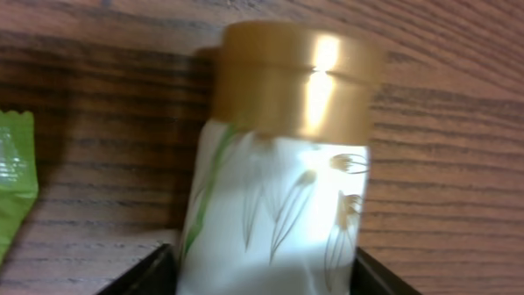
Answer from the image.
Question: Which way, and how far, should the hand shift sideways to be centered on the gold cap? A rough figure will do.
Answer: Right: 0.01 metres

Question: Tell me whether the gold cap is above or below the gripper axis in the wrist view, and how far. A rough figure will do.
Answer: Up: 0.06 metres

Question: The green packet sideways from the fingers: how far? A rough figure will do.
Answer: Left: 0.07 metres

